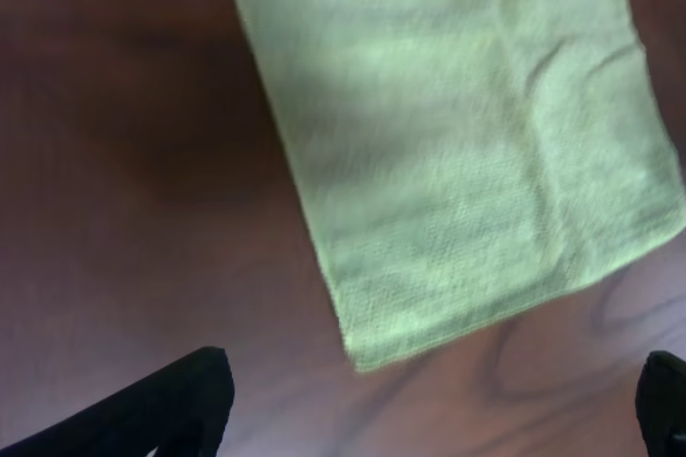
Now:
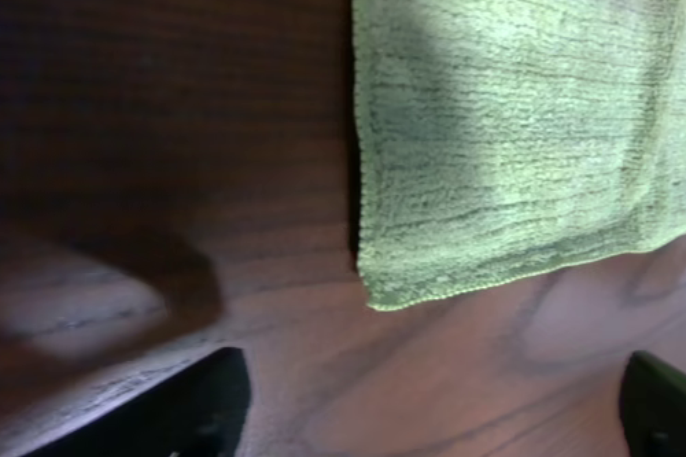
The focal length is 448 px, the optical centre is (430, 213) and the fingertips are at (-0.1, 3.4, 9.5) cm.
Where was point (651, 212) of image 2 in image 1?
[572, 261]
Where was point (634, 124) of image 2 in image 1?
[532, 207]
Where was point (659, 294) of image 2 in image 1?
[634, 317]
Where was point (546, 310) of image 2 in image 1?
[511, 352]
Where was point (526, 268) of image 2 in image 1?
[468, 326]
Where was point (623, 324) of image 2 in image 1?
[603, 349]
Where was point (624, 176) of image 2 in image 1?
[539, 243]
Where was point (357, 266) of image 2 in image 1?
[344, 351]
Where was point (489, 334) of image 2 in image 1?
[463, 377]
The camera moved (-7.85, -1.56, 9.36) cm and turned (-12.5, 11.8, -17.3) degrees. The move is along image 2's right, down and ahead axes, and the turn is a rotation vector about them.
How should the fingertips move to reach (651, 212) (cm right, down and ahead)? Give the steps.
Same point in image 1: (572, 261)
Lens distortion: small
Corrected for the turn = (572, 261) rotated by (12.5, -11.8, 17.3) degrees = (471, 189)
Disparity in x = 471 − 651 = -180 px
Pixels from centre = 471 − 430 = 41 px
Depth = (focal length × move right − pixels from centre × move ahead) / disparity = (448 × (-7.85) − 41 × 9.36) / (-180) = (-3516.8 − 383.76) / (-180) = -3900.56 / (-180) = 21.7 cm
Right of the camera = (x − centre x) × depth / focal length = (651 − 430) × 21.7 / 448 = 10.7 cm
Down from the camera = (y − centre y) × depth / focal length = (212 − 213) × 21.7 / 448 = 0.0 cm
From the fingertips = (right, down, depth) − fingertips = (10.7, 0.0, 21.7) − (-0.1, 3.4, 9.5) = (10.8, -3.4, 12.2) cm
Would the fingertips close on that exact spot? no
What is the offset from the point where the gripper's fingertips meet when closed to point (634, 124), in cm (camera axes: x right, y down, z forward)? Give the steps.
Same point in image 1: (532, 207)
Lens distortion: small
Corrected for the turn = (532, 207) rotated by (12.5, -11.8, 17.3) degrees = (452, 127)
Disparity in x = 452 − 634 = -182 px
Pixels from centre = 452 − 430 = 22 px
Depth = (focal length × move right − pixels from centre × move ahead) / disparity = (448 × (-7.85) − 22 × 9.36) / (-182) = (-3516.8 − 205.92) / (-182) = -3722.72 / (-182) = 20.5 cm
Right of the camera = (x − centre x) × depth / focal length = (634 − 430) × 20.5 / 448 = 9.3 cm
Down from the camera = (y − centre y) × depth / focal length = (124 − 213) × 20.5 / 448 = -4.1 cm
From the fingertips = (right, down, depth) − fingertips = (9.3, -4.1, 20.5) − (-0.1, 3.4, 9.5) = (9.4, -7.5, 11.0) cm
Would the fingertips close on that exact spot? no
